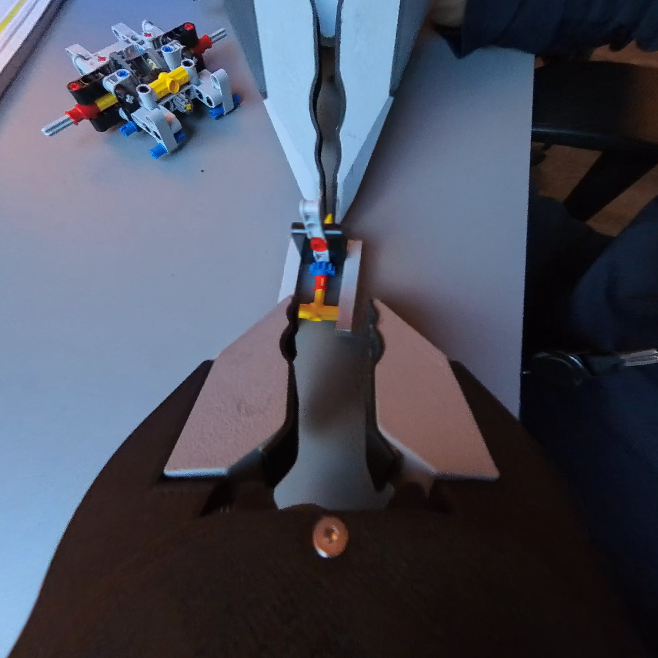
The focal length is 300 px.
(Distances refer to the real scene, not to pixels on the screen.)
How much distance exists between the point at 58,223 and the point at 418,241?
20.6cm

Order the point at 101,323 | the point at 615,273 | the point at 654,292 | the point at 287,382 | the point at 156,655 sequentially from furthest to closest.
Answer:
the point at 615,273 → the point at 654,292 → the point at 101,323 → the point at 287,382 → the point at 156,655

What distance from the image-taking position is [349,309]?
0.500ft

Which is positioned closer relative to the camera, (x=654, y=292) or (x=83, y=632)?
(x=83, y=632)

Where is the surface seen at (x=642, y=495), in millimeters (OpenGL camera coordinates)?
(176, -93, -165)

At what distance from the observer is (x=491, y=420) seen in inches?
2.91

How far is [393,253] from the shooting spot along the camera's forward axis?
178 mm

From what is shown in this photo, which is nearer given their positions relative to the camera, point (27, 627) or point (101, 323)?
point (27, 627)

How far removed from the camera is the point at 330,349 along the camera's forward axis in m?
0.16

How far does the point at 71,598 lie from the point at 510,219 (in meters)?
0.24

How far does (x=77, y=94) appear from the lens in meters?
0.16

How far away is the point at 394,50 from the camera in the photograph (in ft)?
0.43

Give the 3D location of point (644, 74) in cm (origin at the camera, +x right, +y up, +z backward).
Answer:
(29.2, 23.5, -27.0)

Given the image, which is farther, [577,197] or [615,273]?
[577,197]

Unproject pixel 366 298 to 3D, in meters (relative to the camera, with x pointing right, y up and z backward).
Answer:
(0.022, 0.017, -0.168)

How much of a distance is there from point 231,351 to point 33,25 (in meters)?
0.29

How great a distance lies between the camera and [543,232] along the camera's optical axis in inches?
11.96

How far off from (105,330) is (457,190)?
0.22m

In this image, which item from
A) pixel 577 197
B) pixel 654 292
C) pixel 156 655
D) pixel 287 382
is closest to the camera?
pixel 156 655

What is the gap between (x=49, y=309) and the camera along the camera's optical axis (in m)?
0.15

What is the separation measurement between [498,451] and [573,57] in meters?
0.87

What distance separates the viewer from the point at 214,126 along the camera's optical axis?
197 mm

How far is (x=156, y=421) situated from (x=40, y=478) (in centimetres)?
11.0
